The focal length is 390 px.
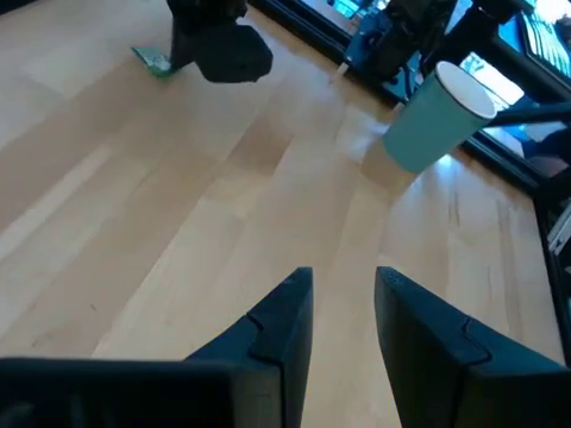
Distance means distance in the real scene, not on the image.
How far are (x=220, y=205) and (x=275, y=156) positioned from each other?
10.0 centimetres

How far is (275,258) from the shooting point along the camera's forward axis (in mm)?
348

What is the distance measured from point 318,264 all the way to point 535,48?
0.915 meters

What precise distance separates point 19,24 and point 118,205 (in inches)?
8.35

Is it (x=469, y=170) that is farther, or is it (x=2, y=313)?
(x=469, y=170)

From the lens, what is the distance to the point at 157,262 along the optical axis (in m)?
0.297

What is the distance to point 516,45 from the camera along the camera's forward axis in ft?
2.984

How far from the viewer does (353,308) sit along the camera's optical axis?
35.7 centimetres

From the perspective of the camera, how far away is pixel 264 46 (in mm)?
349

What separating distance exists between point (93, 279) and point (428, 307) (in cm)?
25.3

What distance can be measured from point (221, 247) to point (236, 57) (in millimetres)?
160

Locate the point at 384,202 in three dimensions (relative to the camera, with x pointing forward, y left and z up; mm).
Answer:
(468, -121, 14)

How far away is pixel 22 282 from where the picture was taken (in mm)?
249

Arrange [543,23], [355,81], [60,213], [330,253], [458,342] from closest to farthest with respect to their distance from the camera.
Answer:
1. [458,342]
2. [60,213]
3. [330,253]
4. [355,81]
5. [543,23]

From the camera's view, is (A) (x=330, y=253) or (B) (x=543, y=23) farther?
(B) (x=543, y=23)

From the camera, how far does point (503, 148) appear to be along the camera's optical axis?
26.25 inches

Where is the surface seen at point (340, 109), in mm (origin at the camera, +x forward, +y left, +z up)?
(538, -77, 145)

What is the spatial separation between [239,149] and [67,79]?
16.8 centimetres

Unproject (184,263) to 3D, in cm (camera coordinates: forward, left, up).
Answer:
(30.7, 7.9, -3.9)

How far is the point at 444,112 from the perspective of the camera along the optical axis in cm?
45.1

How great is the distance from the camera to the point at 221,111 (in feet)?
1.395

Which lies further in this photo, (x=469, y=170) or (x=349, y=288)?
(x=469, y=170)

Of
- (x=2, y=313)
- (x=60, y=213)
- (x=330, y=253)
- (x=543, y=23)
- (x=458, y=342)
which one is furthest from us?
(x=543, y=23)
